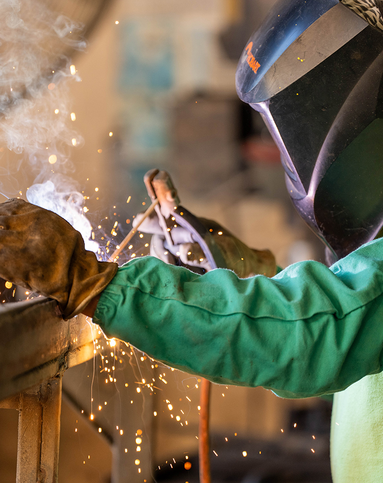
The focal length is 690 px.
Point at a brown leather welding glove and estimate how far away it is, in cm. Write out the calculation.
Location: (196, 255)
Edges: (133, 225), (275, 266)
Size in pixels = √((275 − 133)² + (266 − 225)²) = 148 px
Actual size ≈ 25.7 cm
Distance from the camera = focal length × actual size / size in pixels = 690 × 25.7 / 148 = 119.8 cm
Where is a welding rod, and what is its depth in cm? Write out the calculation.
Location: (132, 232)
Edges: (110, 261), (157, 199)
Size in pixels = √((157 − 110)² + (261 − 199)²) = 78 px
Actual size ≈ 12.8 cm
Distance from the camera = focal length × actual size / size in pixels = 690 × 12.8 / 78 = 113.2 cm
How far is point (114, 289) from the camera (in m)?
0.772
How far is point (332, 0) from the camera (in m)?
1.043
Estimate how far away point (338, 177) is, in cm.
111.4
